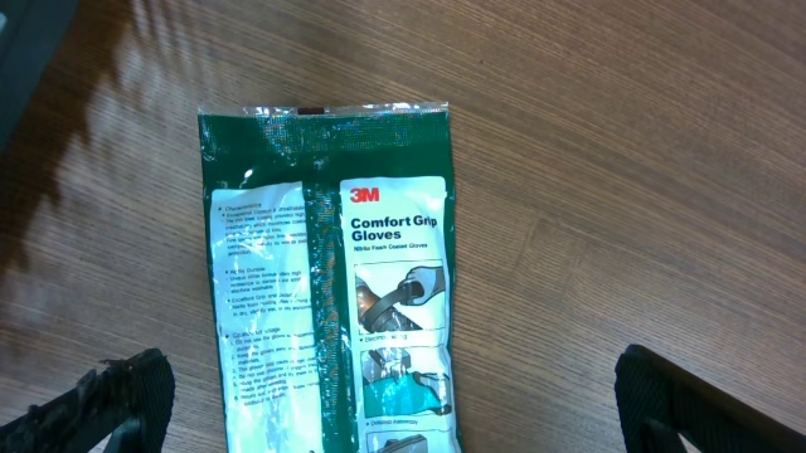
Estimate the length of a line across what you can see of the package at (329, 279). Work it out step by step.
Real size ≈ 13.4 cm
Edge pixels: (211, 283), (454, 276)
Size in the image = √((454 − 211)² + (283 − 276)²) = 243 px
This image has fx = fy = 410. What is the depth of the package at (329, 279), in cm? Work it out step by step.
Depth = focal length × real size / size in the image = 410 × 13.4 / 243 = 22.6 cm
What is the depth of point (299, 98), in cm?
24.2
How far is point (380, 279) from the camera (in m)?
0.225
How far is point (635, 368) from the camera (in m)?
0.084
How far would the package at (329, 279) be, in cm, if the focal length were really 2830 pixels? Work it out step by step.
Depth = focal length × real size / size in the image = 2830 × 13.4 / 243 = 156.1 cm
